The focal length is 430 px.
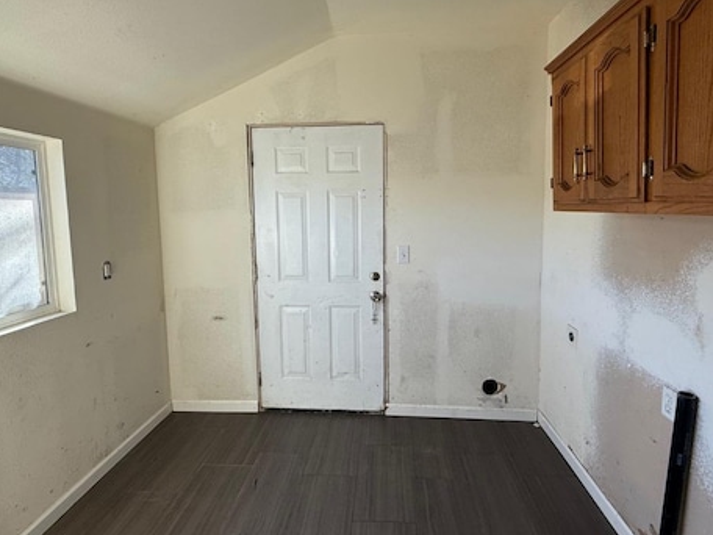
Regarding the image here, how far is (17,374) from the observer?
6.45ft

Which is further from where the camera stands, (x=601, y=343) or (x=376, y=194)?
(x=376, y=194)

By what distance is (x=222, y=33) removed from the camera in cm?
212

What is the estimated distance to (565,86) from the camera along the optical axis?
185 cm

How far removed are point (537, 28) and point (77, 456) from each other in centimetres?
360

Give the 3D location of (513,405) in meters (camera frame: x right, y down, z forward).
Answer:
(1.08, 0.94, 2.99)

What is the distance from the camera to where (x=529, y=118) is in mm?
2732

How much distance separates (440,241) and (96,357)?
2158 mm

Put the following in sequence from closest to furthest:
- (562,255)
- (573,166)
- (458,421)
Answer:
1. (573,166)
2. (562,255)
3. (458,421)

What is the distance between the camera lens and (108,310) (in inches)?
101

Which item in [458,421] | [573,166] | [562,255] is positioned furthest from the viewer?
[458,421]

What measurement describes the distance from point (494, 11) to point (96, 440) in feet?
10.9

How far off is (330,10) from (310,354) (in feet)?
7.16

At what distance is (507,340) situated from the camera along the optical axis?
2933 mm

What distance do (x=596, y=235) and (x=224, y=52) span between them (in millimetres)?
2158

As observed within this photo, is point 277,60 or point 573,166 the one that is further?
point 277,60

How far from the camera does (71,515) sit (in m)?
2.21

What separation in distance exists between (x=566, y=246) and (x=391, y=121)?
1340 millimetres

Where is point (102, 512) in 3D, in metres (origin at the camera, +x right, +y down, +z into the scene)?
(-1.25, 1.20, 2.23)

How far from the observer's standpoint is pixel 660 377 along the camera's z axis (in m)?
1.65

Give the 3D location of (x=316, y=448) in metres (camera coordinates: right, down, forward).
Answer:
(-0.24, 1.10, 2.73)

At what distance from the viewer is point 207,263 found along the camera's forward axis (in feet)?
10.2

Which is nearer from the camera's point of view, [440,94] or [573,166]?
[573,166]
